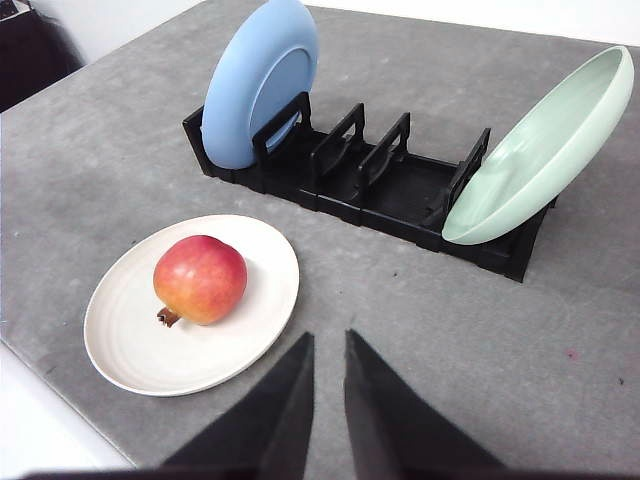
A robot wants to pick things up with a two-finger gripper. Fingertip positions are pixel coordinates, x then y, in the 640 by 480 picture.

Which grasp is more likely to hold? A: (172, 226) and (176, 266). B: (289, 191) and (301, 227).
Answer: A

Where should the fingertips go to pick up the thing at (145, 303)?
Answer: [[192, 216], [207, 256]]

